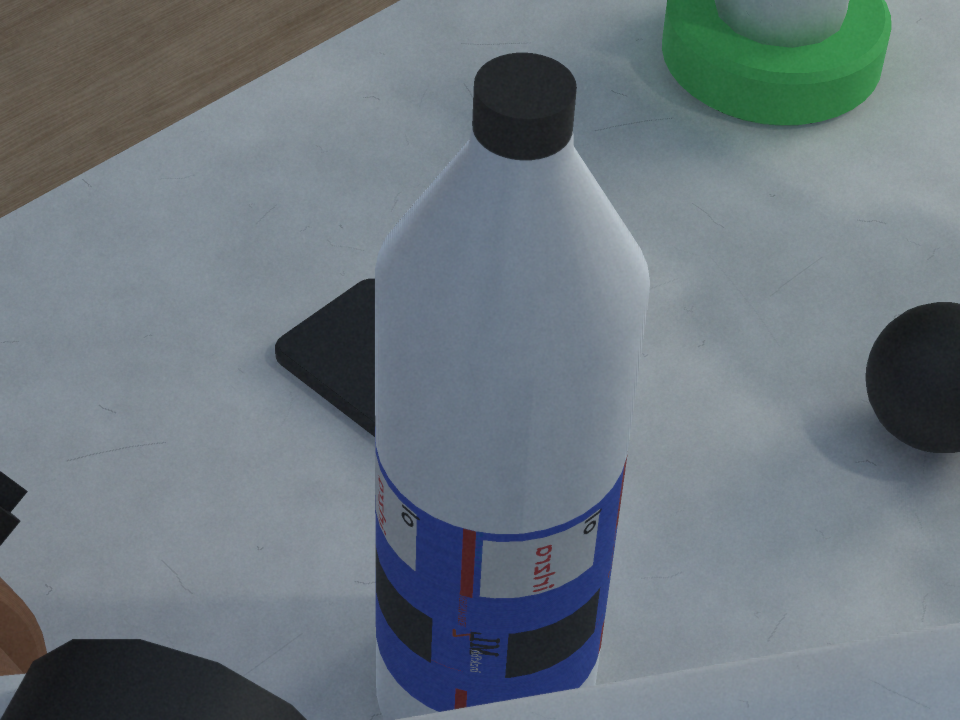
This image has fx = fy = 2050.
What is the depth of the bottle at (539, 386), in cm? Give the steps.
True span ≈ 8.5 cm
Opposite edges: (375, 386), (636, 386)
Span in pixels = 636 - 375 = 261 px
Distance from the camera = focal length · true span / span in pixels = 2050 · 8.5 / 261 = 66.8 cm
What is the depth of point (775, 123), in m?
1.058
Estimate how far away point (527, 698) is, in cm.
49.8
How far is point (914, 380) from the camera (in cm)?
87.4
